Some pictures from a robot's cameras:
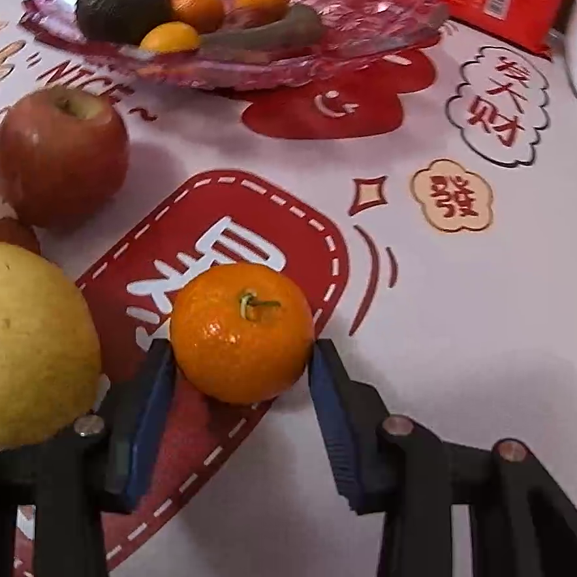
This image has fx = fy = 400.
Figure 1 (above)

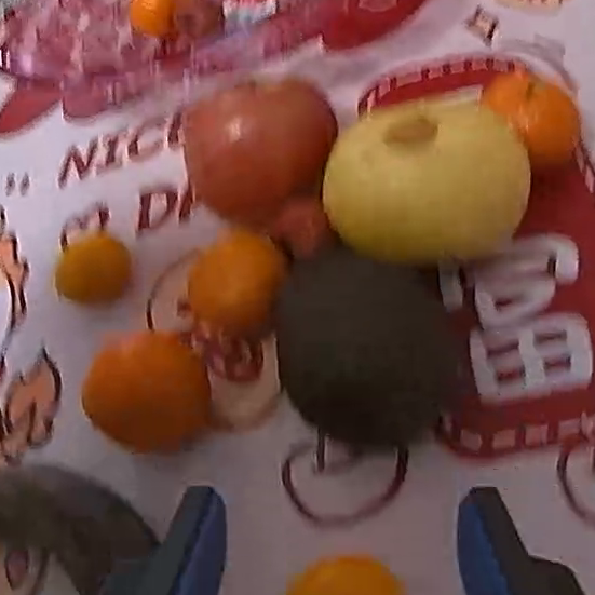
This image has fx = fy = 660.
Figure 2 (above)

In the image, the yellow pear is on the right.
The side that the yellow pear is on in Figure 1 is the left.
